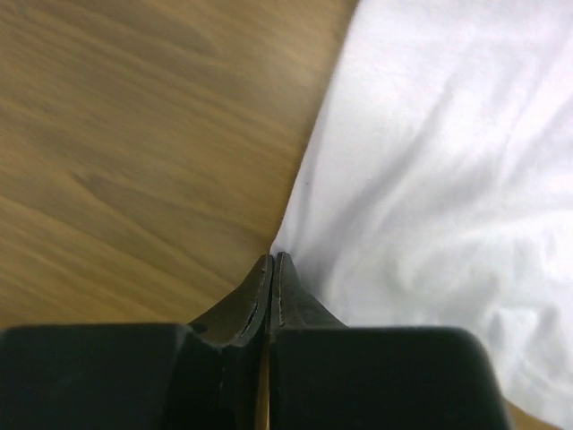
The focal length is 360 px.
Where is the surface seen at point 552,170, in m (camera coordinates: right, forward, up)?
(0.100, 0.132, 0.018)

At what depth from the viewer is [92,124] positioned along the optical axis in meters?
0.149

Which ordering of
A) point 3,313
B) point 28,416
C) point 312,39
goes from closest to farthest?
point 28,416
point 312,39
point 3,313

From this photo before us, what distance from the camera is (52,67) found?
0.145 m

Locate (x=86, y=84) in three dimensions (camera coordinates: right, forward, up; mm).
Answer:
(-84, 145, 55)

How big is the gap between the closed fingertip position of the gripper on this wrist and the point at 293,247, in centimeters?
1.0

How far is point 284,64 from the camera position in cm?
13.5

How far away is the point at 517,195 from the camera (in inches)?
5.37

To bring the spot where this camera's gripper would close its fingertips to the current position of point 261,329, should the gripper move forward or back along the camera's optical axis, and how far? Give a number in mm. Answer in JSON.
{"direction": "back", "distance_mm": 71}

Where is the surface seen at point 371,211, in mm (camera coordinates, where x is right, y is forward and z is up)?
(34, 146, 2)

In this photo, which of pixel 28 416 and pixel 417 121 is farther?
pixel 417 121

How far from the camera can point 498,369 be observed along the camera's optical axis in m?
0.154

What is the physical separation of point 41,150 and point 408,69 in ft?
0.515

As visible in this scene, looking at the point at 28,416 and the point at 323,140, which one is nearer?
the point at 28,416

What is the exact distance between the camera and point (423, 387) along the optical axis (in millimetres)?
30

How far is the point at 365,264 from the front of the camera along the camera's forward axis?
151 mm

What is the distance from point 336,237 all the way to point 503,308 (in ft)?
0.253

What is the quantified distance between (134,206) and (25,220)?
0.056 meters

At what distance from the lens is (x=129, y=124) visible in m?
0.147

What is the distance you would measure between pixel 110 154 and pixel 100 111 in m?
0.018

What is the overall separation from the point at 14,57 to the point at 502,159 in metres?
0.200

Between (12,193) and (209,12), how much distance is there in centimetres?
12.0

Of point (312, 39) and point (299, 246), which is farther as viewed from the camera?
point (299, 246)

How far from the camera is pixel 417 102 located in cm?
13.2

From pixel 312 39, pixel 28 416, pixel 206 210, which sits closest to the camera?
pixel 28 416

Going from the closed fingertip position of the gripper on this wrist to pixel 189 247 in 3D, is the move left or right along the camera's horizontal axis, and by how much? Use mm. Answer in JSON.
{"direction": "left", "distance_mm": 39}

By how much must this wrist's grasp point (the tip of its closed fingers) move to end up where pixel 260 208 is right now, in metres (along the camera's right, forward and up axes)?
(-0.007, 0.000, 0.023)
